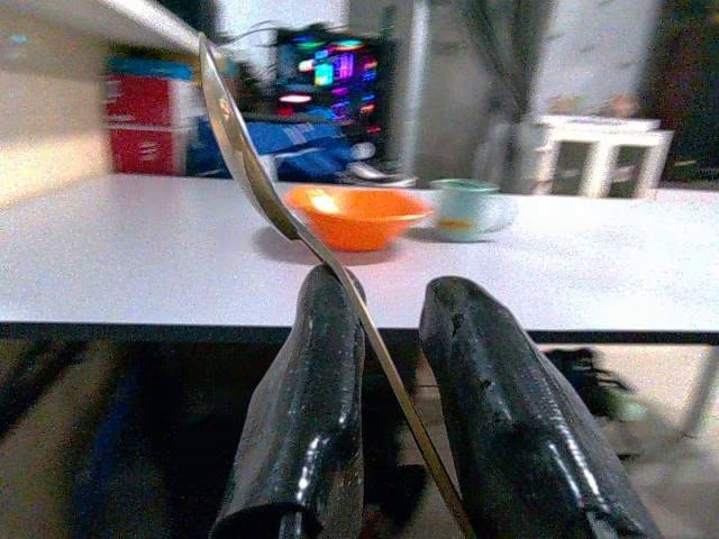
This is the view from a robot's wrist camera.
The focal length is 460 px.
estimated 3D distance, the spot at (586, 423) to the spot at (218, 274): 42.1 cm
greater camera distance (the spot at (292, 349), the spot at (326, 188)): the spot at (326, 188)
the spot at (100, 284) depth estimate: 40.0 cm
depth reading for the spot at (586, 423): 6.0 cm
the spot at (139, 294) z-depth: 38.6 cm
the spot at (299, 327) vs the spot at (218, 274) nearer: the spot at (299, 327)
